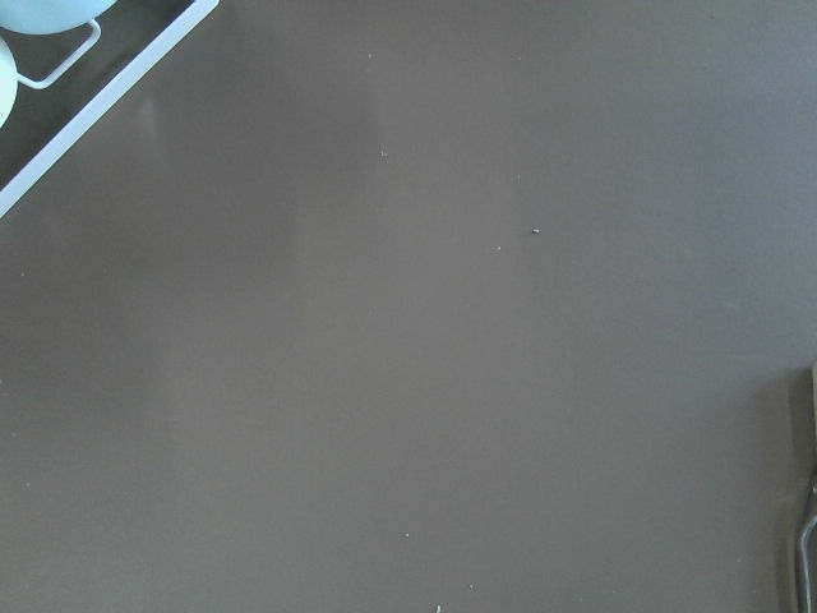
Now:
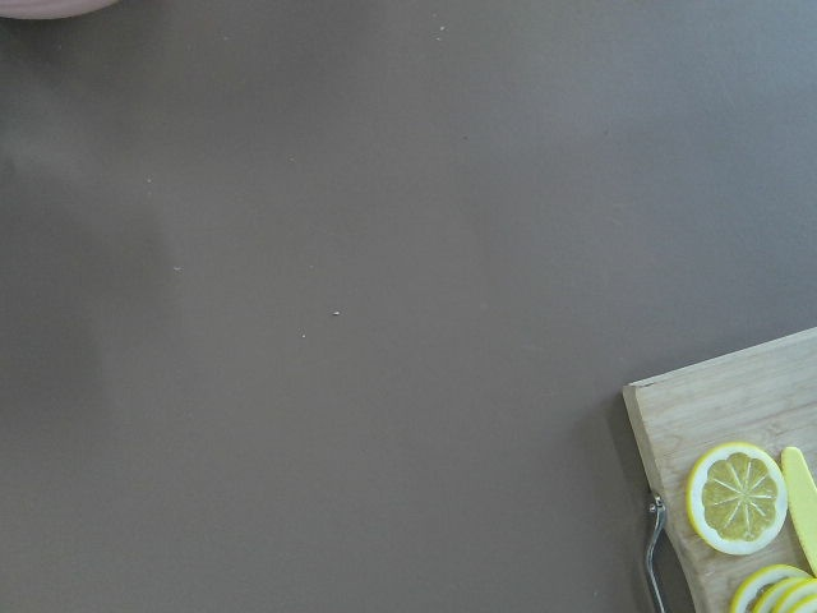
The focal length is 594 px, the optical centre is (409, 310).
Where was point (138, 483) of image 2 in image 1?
[315, 362]
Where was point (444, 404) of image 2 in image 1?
[628, 344]
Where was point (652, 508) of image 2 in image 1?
[815, 490]
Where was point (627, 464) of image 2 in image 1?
[799, 441]
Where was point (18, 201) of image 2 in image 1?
[236, 54]
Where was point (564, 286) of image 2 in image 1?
[775, 247]
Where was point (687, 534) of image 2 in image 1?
out of view
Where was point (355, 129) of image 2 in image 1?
[589, 39]
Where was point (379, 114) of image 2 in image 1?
[617, 26]
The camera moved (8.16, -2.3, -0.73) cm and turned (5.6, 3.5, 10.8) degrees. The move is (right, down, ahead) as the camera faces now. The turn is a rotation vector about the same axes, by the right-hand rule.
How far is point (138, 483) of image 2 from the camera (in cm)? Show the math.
In image 1: (315, 362)
Lens distortion: small
Without the rotation = (315, 362) rotated by (-5.6, -3.5, -10.8) degrees = (293, 443)
Shift in x = 293 - 138 = 155 px
Pixels from centre = 293 - 409 = -116 px
Depth = (focal length * move right - pixels from centre * move ahead) / shift = (594 * 8.16 - (-116) * (-0.73)) / 155 = (4847.04 - 84.68) / 155 = 4762.36 / 155 = 30.7 cm
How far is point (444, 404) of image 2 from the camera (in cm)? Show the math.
In image 1: (628, 344)
Lens distortion: small
Without the rotation = (628, 344) rotated by (-5.6, -3.5, -10.8) degrees = (597, 363)
Shift in x = 597 - 444 = 153 px
Pixels from centre = 597 - 409 = 188 px
Depth = (focal length * move right - pixels from centre * move ahead) / shift = (594 * 8.16 - 188 * (-0.73)) / 153 = (4847.04 - (-137.24)) / 153 = 4984.28 / 153 = 32.6 cm
